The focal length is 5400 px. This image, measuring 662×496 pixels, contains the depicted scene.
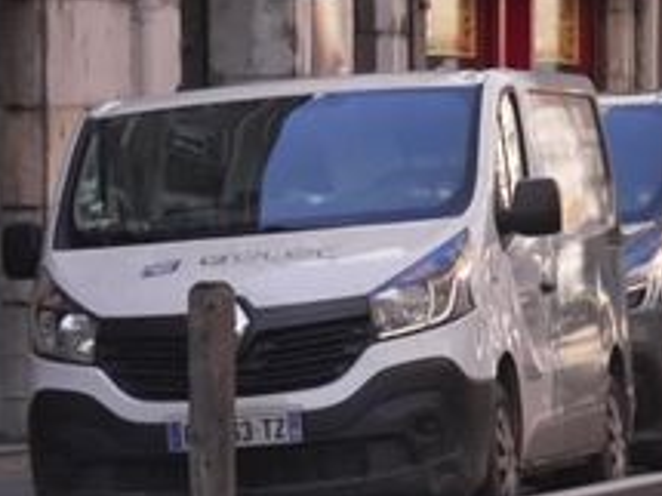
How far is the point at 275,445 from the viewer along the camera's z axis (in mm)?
21138

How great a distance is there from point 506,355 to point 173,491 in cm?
165

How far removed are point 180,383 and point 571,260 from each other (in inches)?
113

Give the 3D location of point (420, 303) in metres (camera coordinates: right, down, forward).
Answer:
(0.35, 0.22, 21.37)

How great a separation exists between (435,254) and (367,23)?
51.6 feet

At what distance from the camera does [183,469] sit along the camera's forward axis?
21.2 metres

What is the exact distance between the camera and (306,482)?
2113 centimetres

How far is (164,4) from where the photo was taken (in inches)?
1258

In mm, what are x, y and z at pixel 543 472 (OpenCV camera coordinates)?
(908, 960, 23107)

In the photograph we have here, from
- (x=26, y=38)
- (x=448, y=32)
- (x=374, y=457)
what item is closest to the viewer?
(x=374, y=457)

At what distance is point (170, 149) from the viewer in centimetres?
2247

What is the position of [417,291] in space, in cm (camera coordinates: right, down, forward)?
(34, 17, 2137)

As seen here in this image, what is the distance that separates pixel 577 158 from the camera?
24.2 metres

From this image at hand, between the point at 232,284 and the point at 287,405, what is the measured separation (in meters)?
0.52

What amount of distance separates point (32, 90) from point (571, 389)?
7571 millimetres

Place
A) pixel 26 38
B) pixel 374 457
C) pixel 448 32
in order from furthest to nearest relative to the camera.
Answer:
1. pixel 448 32
2. pixel 26 38
3. pixel 374 457

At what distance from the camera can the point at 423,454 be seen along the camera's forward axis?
21.2m

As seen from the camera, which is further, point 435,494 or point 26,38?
point 26,38

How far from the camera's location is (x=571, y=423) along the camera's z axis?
76.4 ft

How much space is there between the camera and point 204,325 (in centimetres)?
1964

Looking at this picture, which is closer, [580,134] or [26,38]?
[580,134]

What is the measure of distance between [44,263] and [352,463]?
5.58 feet
